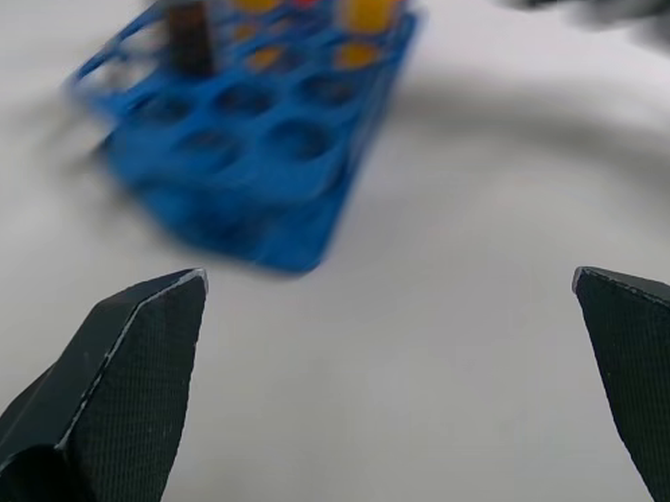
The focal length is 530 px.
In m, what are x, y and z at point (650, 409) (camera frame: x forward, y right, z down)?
(0.078, 0.047, 0.024)

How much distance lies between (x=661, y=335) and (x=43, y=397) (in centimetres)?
8.2

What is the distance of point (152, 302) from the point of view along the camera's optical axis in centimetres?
8.0

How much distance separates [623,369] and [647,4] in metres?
0.196

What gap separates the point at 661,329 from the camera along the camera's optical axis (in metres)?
0.076

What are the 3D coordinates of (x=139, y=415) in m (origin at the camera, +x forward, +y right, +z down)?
(0.073, -0.027, 0.022)

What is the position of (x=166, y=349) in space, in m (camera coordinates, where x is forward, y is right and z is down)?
(0.084, -0.027, 0.015)

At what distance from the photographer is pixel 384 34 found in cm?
26.3

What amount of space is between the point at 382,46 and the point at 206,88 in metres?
0.090

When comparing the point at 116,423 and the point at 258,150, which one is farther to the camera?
the point at 258,150

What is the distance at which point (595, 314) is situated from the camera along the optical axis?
98 millimetres

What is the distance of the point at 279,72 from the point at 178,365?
18.1 centimetres

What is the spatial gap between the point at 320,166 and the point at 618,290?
130 mm

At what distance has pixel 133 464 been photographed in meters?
0.071

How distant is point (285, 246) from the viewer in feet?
0.748

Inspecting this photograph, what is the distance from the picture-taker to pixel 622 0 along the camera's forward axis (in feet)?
0.707

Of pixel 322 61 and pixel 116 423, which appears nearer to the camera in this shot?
pixel 116 423

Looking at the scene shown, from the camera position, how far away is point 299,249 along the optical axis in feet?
0.744

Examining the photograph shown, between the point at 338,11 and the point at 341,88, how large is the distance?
6.2 centimetres

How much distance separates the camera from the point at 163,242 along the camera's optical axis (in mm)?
248
